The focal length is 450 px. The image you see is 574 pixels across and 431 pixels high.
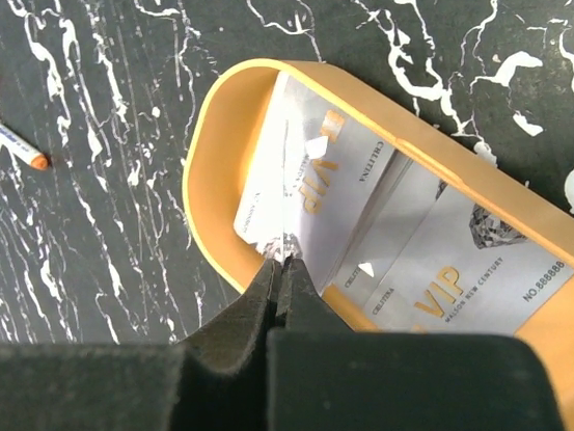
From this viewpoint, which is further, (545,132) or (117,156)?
(117,156)

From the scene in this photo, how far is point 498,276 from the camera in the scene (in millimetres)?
170

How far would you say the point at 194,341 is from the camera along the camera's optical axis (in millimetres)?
82

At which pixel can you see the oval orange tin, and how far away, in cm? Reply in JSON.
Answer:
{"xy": [218, 160], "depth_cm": 21.4}

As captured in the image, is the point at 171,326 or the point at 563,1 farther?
the point at 171,326

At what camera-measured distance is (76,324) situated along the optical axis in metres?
0.438

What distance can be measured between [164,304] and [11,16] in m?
0.257

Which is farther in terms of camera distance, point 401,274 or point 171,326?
point 171,326

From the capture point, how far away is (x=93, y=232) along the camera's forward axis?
368 mm

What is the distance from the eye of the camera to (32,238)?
44.7 cm

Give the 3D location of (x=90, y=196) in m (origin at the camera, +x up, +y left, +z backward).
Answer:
(0.015, 0.153, -0.356)

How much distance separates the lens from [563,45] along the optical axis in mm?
144

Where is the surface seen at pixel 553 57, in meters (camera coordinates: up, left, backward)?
(0.053, -0.090, -0.146)

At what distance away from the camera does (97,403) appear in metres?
0.031

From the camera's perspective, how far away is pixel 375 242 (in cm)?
19.9

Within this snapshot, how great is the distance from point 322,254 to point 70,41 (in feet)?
0.822

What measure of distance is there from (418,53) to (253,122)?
0.079m

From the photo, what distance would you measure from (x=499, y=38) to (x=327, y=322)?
0.126 metres
